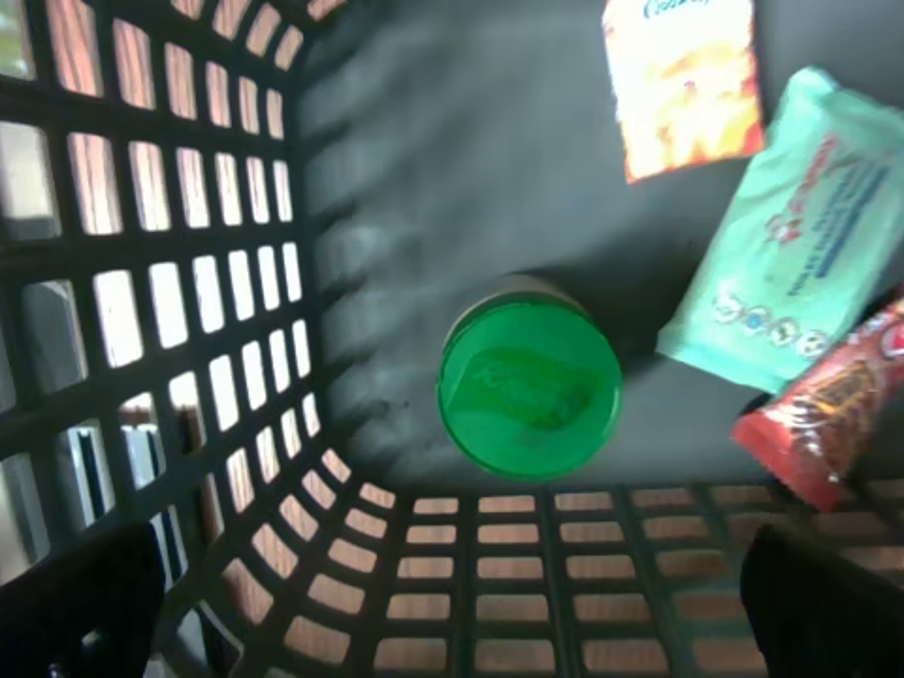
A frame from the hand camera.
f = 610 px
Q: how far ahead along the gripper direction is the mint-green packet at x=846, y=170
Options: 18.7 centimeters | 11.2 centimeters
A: 18.7 centimeters
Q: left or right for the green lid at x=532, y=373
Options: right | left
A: right
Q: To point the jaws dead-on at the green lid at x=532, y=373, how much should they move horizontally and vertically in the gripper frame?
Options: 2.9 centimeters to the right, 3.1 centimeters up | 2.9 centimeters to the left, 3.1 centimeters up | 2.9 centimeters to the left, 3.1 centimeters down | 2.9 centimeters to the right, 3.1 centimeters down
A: 2.9 centimeters to the right, 3.1 centimeters down
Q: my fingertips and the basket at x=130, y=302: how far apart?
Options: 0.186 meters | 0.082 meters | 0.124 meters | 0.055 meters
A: 0.124 meters
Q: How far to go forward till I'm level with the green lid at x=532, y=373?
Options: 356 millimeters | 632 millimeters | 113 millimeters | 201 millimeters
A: 113 millimeters
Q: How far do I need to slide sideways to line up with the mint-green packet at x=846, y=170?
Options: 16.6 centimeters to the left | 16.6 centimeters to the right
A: 16.6 centimeters to the right
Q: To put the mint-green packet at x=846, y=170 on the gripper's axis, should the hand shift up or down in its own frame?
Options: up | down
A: up
